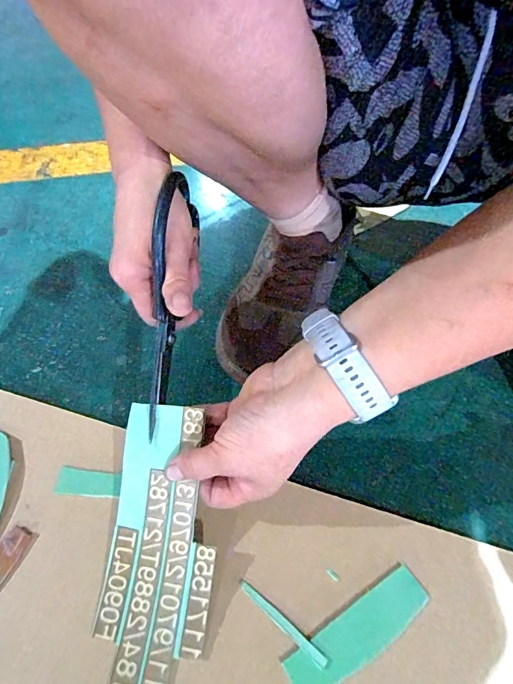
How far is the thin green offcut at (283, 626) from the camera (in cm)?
27.7
